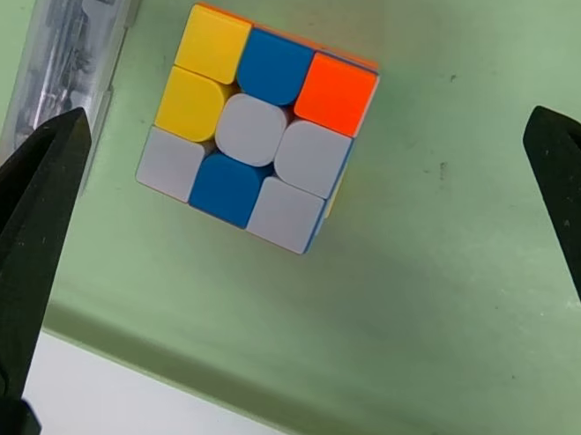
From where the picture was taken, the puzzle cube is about 6.4 inches away.
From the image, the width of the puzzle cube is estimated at 2.3 inches.
